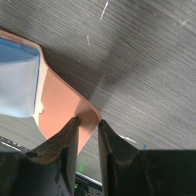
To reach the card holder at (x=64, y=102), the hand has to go left.
